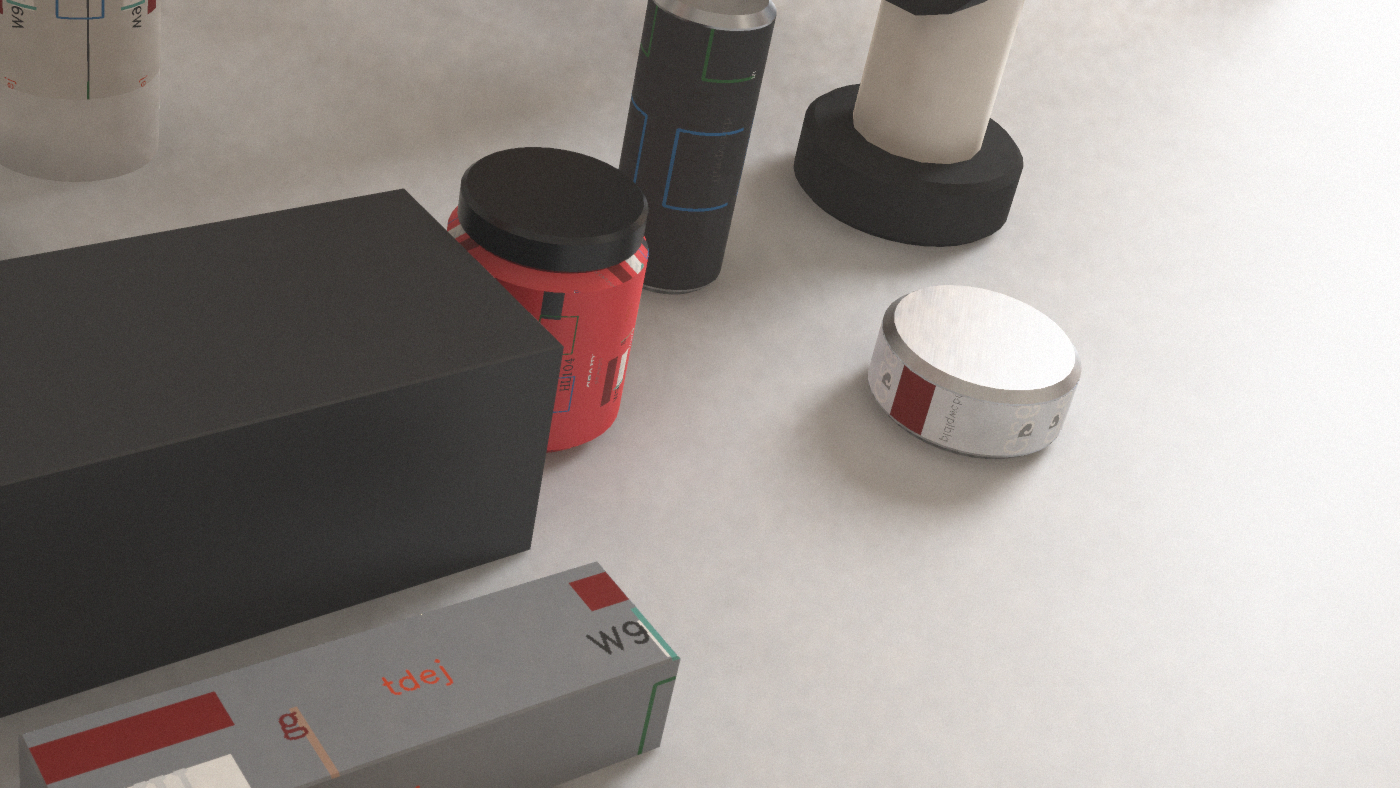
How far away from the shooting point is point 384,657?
0.547 m

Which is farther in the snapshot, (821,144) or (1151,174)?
(1151,174)

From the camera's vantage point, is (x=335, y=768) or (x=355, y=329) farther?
(x=355, y=329)

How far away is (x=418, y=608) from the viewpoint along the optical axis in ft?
2.053

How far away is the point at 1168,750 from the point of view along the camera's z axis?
63.5cm

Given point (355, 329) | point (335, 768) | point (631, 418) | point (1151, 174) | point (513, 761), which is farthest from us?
point (1151, 174)

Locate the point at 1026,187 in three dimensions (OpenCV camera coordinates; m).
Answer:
(0.171, -0.108, 0.968)

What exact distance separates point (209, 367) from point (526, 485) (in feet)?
0.403

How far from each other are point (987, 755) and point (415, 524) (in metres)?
0.205

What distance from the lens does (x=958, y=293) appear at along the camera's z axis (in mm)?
794

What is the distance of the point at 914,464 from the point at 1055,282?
0.186m

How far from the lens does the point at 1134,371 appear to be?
2.742 ft

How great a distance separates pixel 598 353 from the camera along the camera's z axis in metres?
0.683

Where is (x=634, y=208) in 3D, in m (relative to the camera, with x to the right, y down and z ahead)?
(-0.024, -0.068, 0.677)

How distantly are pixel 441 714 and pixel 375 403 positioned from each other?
101 millimetres

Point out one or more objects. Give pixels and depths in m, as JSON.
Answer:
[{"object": "jar", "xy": [563, 266], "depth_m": 0.656}]

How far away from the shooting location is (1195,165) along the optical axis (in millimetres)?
1027

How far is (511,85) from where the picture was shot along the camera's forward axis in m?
0.957
